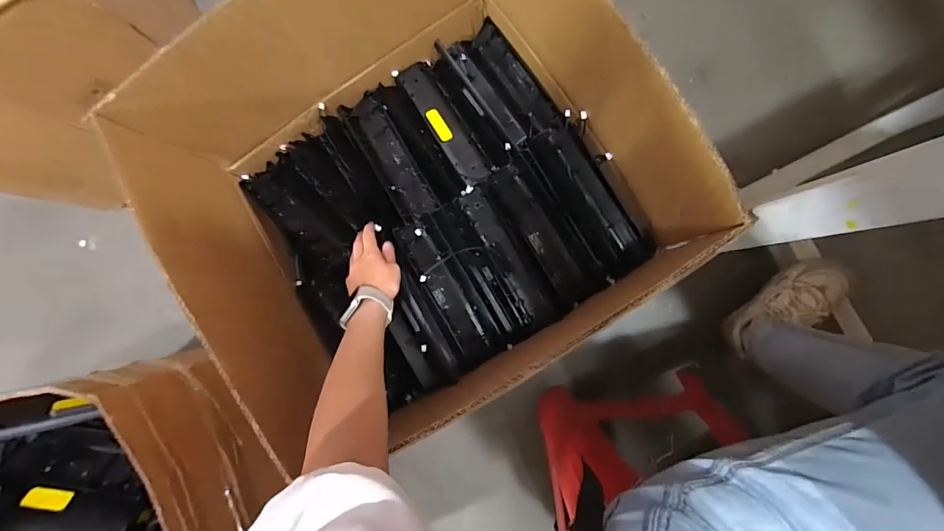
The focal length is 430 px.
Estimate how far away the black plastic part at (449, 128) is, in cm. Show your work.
Edges: (408, 67), (480, 182)
Real span: about 24.4 cm
Span in pixels = sqrt((480 - 408)^2 + (182 - 67)^2) = 136 px
Distance = focal length * real span / span in pixels = 430 * 24.4 / 136 = 77.1 cm
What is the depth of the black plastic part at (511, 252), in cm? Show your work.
Edges: (471, 191), (549, 324)
Real span: about 25.1 cm
Span in pixels = sqrt((549 - 471)^2 + (324 - 191)^2) = 154 px
Distance = focal length * real span / span in pixels = 430 * 25.1 / 154 = 70.1 cm
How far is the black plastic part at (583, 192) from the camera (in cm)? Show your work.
Edges: (544, 131), (635, 268)
Real span: about 27.1 cm
Span in pixels = sqrt((635 - 544)^2 + (268 - 131)^2) = 164 px
Distance = focal length * real span / span in pixels = 430 * 27.1 / 164 = 71.1 cm
